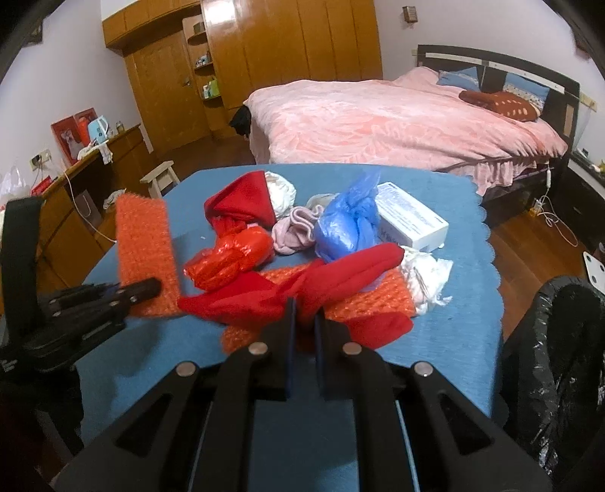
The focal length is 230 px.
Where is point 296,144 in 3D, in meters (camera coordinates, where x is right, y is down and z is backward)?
(-0.019, -0.249, -0.518)

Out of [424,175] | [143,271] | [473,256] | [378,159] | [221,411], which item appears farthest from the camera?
[378,159]

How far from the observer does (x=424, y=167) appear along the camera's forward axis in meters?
0.539

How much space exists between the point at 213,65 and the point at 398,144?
118.75 inches

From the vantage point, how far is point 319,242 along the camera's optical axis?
18.0 centimetres

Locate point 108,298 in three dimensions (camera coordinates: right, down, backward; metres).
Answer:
(-0.146, 0.038, -0.123)

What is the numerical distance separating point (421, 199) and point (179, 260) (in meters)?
0.344

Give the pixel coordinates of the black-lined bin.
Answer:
[559, 363]

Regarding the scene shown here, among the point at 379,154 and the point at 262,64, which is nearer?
the point at 379,154

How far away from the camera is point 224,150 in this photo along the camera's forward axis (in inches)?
91.68

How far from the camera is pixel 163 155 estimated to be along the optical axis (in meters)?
2.918

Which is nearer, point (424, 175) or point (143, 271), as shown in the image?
point (143, 271)

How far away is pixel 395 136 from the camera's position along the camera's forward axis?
1.766 ft

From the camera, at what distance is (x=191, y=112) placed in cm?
274.4

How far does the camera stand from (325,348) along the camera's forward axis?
0.082 m

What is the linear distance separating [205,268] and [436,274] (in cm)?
19.6

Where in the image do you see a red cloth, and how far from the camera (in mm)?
(302, 291), 120 mm

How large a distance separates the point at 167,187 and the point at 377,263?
6.822 ft

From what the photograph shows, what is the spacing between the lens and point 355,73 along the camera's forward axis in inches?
100.01
